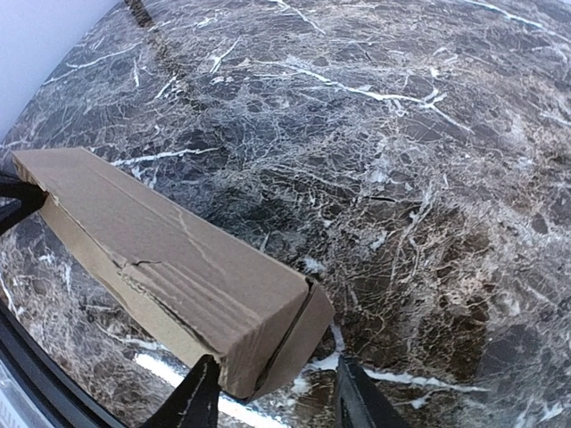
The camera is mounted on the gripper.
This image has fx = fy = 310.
Input: What depth does the camera see the surface at column 385, row 164 at? (Unit: mm) A rough figure will do. Digits only.
Output: 218
Input: How far away from the viewer does the surface at column 425, row 278 sit? (Unit: mm) A rough figure will do. Digits only.
Output: 178
Input: how far between the surface at column 387, row 29 and the surface at column 282, row 33
(Unit: mm) A rough figure will do. Digits only.
Output: 123
Input: Seen from the camera, which is farther off, the surface at column 282, row 33 or the surface at column 74, row 31?
Output: surface at column 74, row 31
